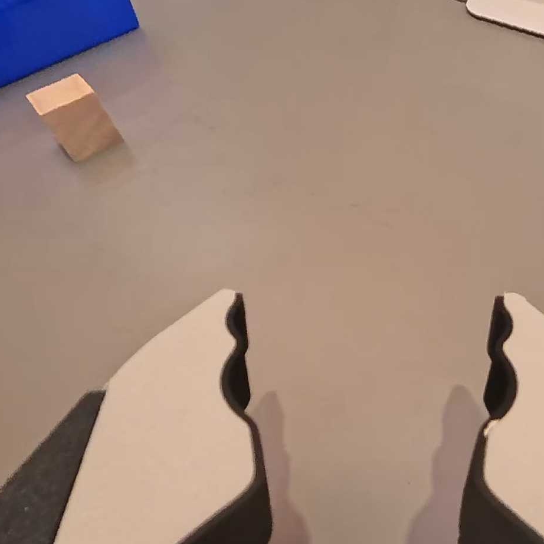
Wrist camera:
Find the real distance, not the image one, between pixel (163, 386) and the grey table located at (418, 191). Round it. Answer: 22 centimetres
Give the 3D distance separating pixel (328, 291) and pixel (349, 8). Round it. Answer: 34 centimetres
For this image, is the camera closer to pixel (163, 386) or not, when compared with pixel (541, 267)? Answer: yes
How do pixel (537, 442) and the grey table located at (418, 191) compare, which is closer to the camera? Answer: pixel (537, 442)
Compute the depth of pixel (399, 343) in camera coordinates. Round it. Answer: 21 centimetres
